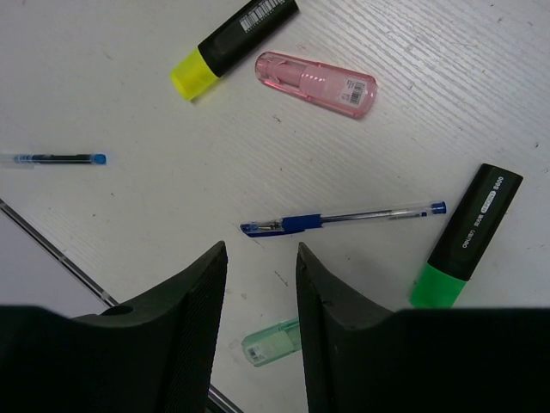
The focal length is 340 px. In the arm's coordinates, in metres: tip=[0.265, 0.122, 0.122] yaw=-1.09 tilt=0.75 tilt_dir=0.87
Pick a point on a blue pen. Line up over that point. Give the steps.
Blue pen: pixel (287, 225)
Where the gripper would land: (316, 205)
Gap right in the image ≈ -0.020 m
Gap up in the image ≈ -0.017 m
Image right, in the arm's axes = (cos(yaw), sin(yaw)) = (cos(-1.09), sin(-1.09)) = (0.462, -0.887)
Image up, in the arm's axes = (-sin(yaw), cos(yaw)) = (0.887, 0.462)
Move = gap right × image right + gap up × image up = -0.020 × (0.462, -0.887) + (-0.017) × (0.887, 0.462) = (-0.024, 0.010) m
New position = tip + move = (0.265, 0.122) + (-0.024, 0.010) = (0.241, 0.132) m
Distance to move = √((-0.024)² + 0.010²) = 0.026 m
Lined up to begin with (within 0.02 m)? 0.026 ≥ 0.02, so no
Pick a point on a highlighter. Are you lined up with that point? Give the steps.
Highlighter: pixel (260, 17)
Where the gripper would land: (316, 205)
Gap right in the image ≈ -0.038 m
Gap up in the image ≈ 0.128 m
Image right, in the arm's axes = (cos(yaw), sin(yaw)) = (cos(-1.09), sin(-1.09)) = (0.462, -0.887)
Image up, in the arm's axes = (-sin(yaw), cos(yaw)) = (0.887, 0.462)
Move = gap right × image right + gap up × image up = -0.038 × (0.462, -0.887) + 0.128 × (0.887, 0.462) = (0.096, 0.093) m
New position = tip + move = (0.265, 0.122) + (0.096, 0.093) = (0.361, 0.215) m
Distance to move = √(0.096² + 0.093²) = 0.134 m
Lined up (within 0.02 m)? 0.134 ≥ 0.02, so no
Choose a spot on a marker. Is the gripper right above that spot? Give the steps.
Marker: pixel (82, 158)
Where the gripper would land: (316, 205)
Gap right in the image ≈ -0.221 m
Gap up in the image ≈ 0.030 m
Image right, in the arm's axes = (cos(yaw), sin(yaw)) = (cos(-1.09), sin(-1.09)) = (0.462, -0.887)
Image up, in the arm's axes = (-sin(yaw), cos(yaw)) = (0.887, 0.462)
Move = gap right × image right + gap up × image up = -0.221 × (0.462, -0.887) + 0.030 × (0.887, 0.462) = (-0.075, 0.210) m
New position = tip + move = (0.265, 0.122) + (-0.075, 0.210) = (0.190, 0.332) m
Distance to move = √((-0.075)² + 0.210²) = 0.223 m
Lined up (within 0.02 m)? 0.223 ≥ 0.02, so no
